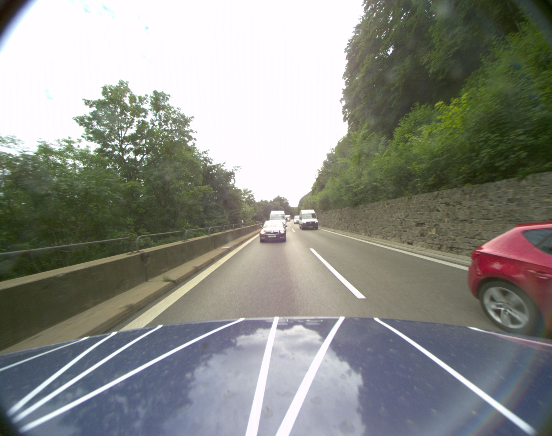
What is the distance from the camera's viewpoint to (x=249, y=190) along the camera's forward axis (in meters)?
70.9

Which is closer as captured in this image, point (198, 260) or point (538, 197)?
point (538, 197)

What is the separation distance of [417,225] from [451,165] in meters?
2.74

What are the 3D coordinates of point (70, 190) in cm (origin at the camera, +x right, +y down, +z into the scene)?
(-835, -122, 783)

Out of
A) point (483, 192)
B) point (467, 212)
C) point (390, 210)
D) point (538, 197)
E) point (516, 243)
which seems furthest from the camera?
point (390, 210)

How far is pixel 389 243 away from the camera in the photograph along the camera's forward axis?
10779mm

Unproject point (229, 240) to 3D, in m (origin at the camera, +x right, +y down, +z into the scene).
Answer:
(-3.04, 1.31, 12.35)

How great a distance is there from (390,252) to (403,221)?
232 cm

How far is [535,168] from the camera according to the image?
5.38 metres

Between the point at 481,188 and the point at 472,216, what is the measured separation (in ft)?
4.61

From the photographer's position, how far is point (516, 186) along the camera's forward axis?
5401mm

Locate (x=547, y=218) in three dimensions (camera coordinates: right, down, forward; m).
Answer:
(6.40, -0.03, 4.58)

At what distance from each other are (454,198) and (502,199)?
1.63 meters

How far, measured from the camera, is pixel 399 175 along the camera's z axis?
10.5m

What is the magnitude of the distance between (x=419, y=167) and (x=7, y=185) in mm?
16519

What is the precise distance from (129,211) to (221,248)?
301 inches

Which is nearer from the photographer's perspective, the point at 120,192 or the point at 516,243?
the point at 516,243

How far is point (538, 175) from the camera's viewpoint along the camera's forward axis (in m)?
5.12

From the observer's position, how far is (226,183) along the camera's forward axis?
35.5 meters

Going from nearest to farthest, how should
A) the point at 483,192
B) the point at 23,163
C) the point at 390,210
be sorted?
the point at 483,192
the point at 23,163
the point at 390,210

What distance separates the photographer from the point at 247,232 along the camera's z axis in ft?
61.4

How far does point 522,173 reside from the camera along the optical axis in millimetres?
5648

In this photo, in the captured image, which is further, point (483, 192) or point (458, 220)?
point (458, 220)
